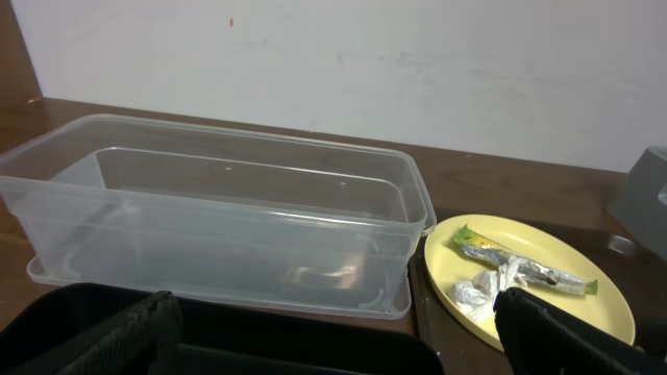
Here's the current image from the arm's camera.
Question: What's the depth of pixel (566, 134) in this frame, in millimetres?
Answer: Approx. 592mm.

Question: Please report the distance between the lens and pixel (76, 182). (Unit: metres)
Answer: Approx. 0.306m.

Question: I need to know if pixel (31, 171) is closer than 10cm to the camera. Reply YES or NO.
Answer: NO.

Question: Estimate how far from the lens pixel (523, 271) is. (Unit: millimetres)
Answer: Approx. 321mm.

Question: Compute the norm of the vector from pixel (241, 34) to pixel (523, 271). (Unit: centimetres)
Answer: Approx. 49.8cm.

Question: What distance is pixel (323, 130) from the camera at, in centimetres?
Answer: Approx. 60.2cm.

